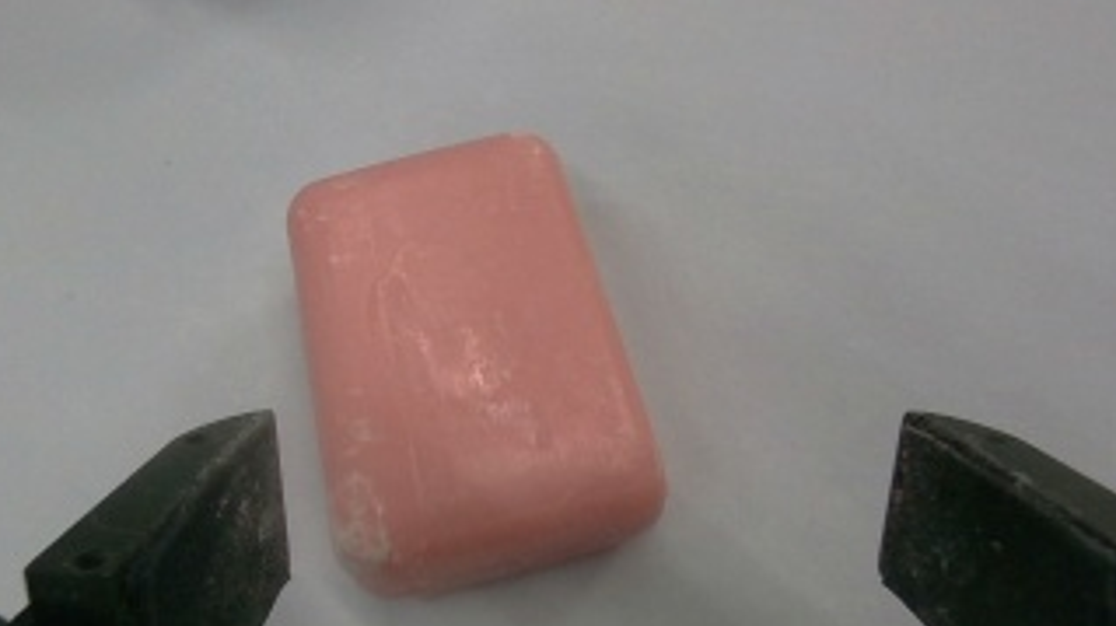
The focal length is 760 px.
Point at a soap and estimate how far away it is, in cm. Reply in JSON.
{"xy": [484, 431], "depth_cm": 11.6}
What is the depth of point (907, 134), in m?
0.166
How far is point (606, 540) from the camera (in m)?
0.123
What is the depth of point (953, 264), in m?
0.153
